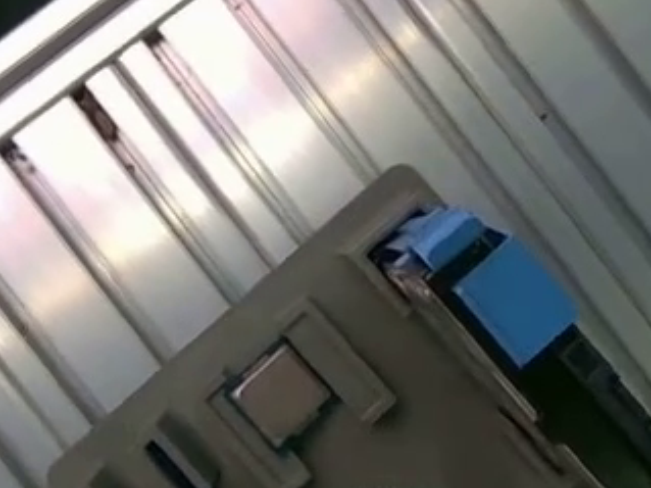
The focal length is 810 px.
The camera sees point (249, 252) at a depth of 357 mm.
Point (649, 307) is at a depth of 359 mm.
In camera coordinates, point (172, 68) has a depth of 358 mm.
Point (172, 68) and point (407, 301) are 145 mm apart.
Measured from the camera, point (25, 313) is 358 mm away.
